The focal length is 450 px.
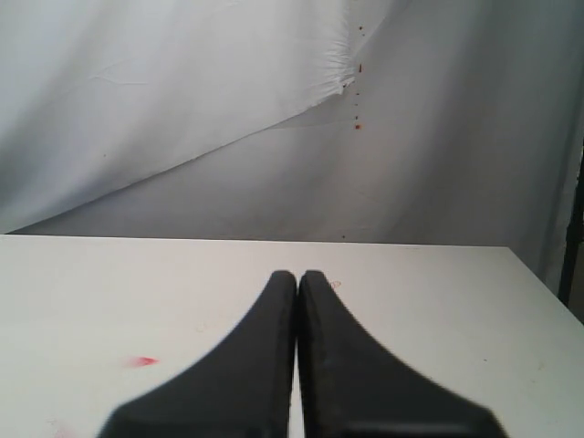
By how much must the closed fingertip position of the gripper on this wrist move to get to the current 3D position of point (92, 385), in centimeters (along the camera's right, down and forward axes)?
(-18.5, 13.7, 29.9)

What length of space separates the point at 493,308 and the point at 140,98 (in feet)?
2.514

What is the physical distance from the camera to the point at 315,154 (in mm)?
973

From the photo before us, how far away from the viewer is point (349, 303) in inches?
22.07

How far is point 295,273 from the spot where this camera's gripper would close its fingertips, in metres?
0.517

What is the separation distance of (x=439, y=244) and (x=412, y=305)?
1.652 feet

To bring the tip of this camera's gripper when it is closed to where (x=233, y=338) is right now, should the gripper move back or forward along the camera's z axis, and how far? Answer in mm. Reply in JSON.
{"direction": "back", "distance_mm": 37}

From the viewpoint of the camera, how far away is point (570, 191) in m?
0.975

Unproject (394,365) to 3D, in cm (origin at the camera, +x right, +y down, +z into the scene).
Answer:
(1.7, 2.6, 7.3)

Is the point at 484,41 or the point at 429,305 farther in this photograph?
the point at 484,41

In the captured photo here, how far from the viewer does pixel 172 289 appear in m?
0.583

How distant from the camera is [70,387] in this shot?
416 mm

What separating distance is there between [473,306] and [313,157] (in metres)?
0.503

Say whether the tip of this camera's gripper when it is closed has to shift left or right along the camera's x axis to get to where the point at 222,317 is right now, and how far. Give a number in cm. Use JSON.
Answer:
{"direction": "left", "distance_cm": 8.2}

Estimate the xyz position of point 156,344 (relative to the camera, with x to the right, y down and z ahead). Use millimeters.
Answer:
(-142, 151, 478)

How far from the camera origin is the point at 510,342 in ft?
1.620

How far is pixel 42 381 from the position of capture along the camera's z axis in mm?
422

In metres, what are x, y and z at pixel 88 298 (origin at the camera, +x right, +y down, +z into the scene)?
(-0.250, 0.121, 0.560)

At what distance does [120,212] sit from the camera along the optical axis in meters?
1.039

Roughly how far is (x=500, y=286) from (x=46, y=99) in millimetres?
922

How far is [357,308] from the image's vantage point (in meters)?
0.550

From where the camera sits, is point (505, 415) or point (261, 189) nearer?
point (505, 415)

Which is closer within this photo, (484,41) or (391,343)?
(391,343)

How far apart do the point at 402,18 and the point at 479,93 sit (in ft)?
0.709

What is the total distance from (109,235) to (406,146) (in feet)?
2.313

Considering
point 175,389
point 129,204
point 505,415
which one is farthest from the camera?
point 129,204

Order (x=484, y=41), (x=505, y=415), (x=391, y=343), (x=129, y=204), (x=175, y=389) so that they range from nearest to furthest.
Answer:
1. (x=175, y=389)
2. (x=505, y=415)
3. (x=391, y=343)
4. (x=484, y=41)
5. (x=129, y=204)
